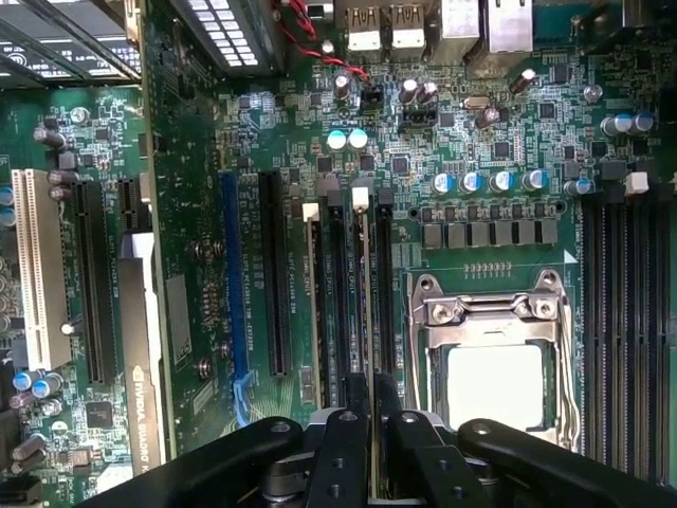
Input: Give the depth of the white latch at (360, 195) relative to the camera.
Output: 16.9 cm.
Input: Tell me how far into the scene the spot at pixel (570, 238) sits, measured from the camera.
Output: 18.7 cm.
Input: How far away does the spot at pixel (293, 161) sit from the point where this was shot?
Output: 18.6 cm.
Input: Not the pixel distance, the real one: how far is the processor socket at (492, 355) from the white latch at (360, 195)?
Output: 9.3 cm.
